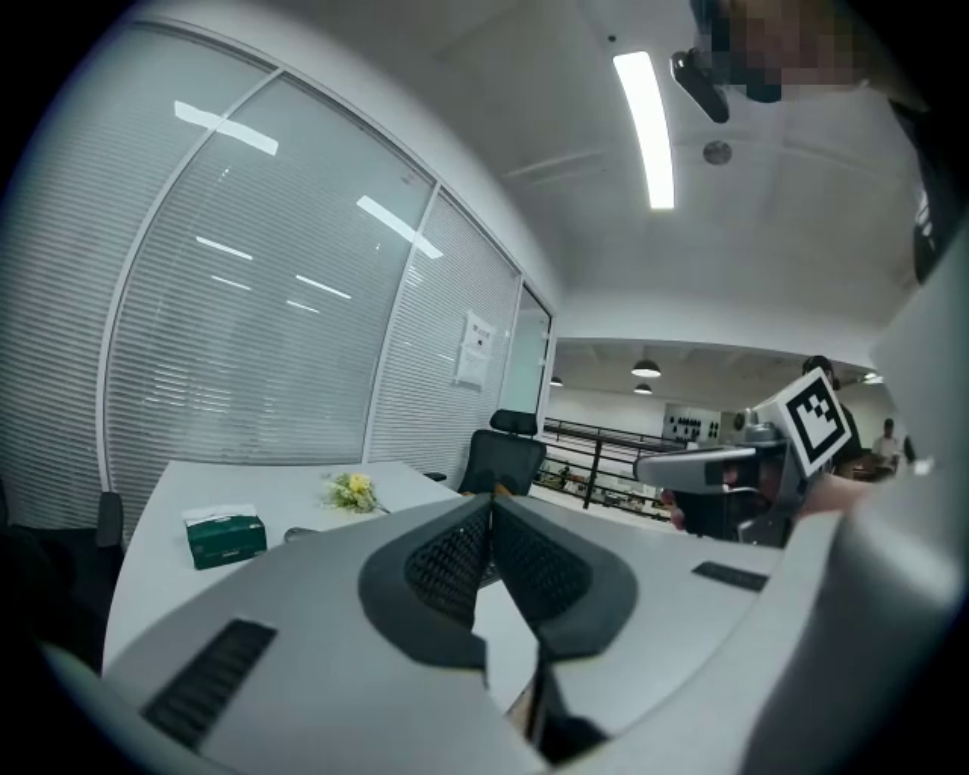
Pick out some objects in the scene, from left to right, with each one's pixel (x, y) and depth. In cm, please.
yellow flower bouquet: [355, 492], 58.8 cm
ceiling light: [371, 206], 83.6 cm
black office chair: [507, 454], 144.2 cm
ceiling light: [647, 368], 335.5 cm

